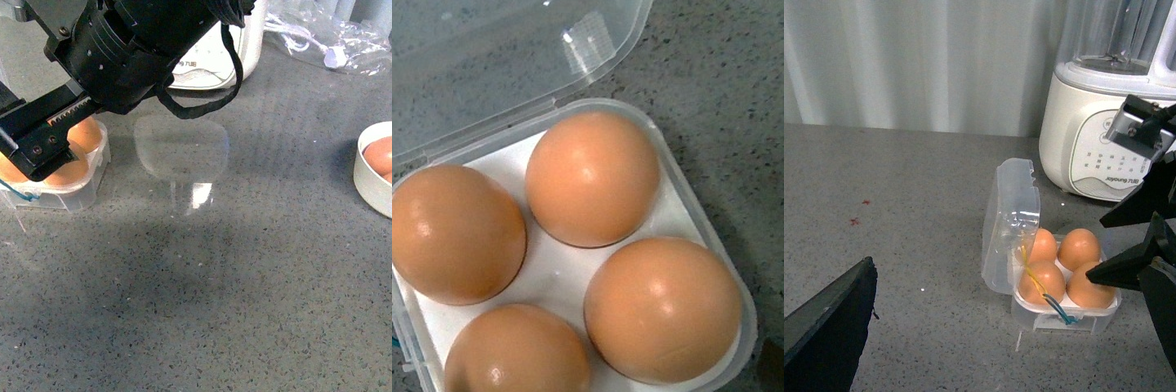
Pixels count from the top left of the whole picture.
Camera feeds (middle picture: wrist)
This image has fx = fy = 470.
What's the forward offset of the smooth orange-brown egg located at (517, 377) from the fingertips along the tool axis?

0.009 metres.

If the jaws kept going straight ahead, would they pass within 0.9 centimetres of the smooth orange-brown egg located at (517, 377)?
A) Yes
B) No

B)

